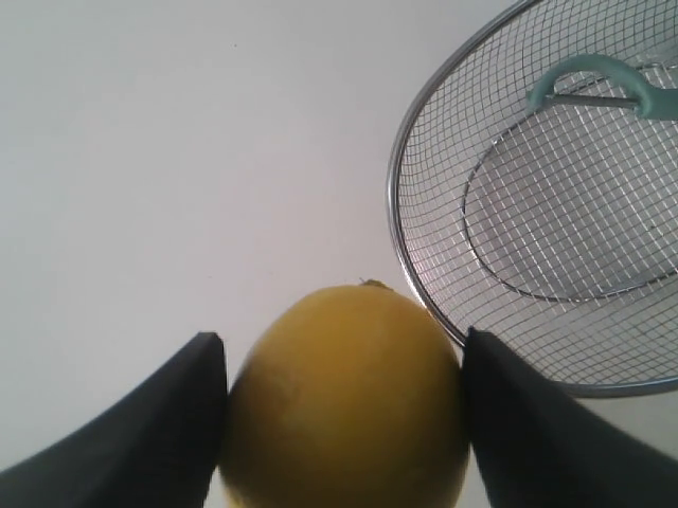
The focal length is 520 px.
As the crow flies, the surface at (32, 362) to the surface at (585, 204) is 34.6 cm.
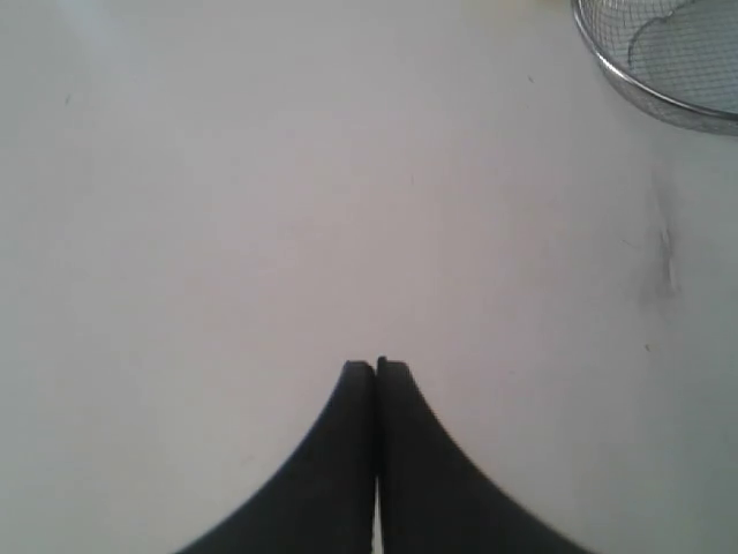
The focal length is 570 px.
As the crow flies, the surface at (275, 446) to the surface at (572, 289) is 19.8 cm.
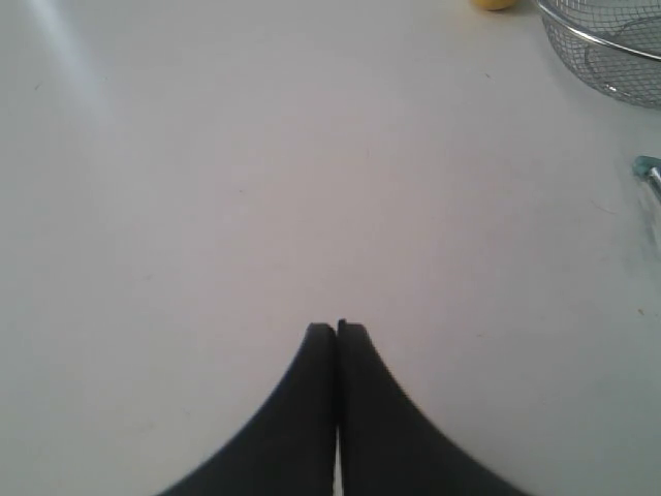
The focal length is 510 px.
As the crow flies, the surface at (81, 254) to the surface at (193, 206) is 6.8 cm.
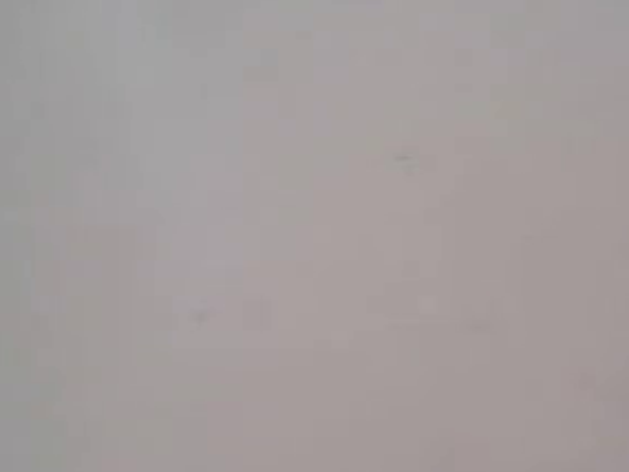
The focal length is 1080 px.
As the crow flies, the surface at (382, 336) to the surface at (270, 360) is 2.9 cm.
